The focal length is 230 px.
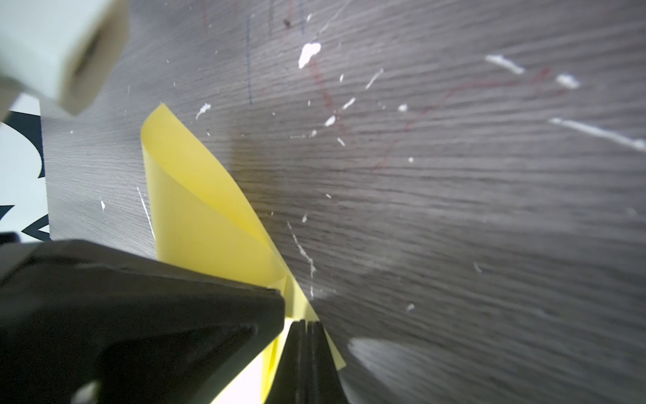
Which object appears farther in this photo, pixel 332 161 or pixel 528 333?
pixel 332 161

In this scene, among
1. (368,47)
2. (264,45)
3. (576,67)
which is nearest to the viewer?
(576,67)

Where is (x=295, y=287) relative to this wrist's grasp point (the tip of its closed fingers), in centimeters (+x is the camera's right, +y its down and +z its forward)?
(-0.8, -1.6, 0.6)

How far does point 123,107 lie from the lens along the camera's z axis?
19.1cm

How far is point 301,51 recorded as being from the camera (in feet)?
0.301

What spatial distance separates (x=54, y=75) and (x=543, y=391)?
0.464ft

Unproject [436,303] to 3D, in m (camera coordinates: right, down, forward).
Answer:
(0.039, 0.029, 0.070)

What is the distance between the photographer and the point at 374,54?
0.076 meters

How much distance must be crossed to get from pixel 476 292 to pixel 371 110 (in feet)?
0.201

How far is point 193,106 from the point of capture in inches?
5.33

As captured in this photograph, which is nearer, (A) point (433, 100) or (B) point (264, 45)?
(A) point (433, 100)

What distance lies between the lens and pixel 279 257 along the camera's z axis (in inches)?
4.12

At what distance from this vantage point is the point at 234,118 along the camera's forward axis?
11.7 centimetres

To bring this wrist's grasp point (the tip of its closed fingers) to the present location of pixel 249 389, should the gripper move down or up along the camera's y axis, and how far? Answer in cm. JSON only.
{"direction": "down", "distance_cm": 3.2}

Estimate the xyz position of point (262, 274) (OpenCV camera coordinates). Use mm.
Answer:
(-23, 30, 104)

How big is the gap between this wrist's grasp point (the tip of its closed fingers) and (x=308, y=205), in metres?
0.050

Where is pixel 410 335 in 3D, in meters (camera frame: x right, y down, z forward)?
(0.033, 0.041, 0.075)

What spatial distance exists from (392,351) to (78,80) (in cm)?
12.2

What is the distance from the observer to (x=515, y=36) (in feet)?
0.186

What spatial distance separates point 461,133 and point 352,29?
50 millimetres

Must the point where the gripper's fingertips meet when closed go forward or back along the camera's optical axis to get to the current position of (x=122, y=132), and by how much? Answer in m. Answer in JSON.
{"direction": "forward", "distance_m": 0.102}

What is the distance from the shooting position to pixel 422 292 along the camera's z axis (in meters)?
0.073

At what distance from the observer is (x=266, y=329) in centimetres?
8.9

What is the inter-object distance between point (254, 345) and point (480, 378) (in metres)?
0.074

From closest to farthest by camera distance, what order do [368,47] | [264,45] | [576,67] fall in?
1. [576,67]
2. [368,47]
3. [264,45]

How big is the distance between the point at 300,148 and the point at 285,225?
32mm

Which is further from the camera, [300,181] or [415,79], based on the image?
[300,181]
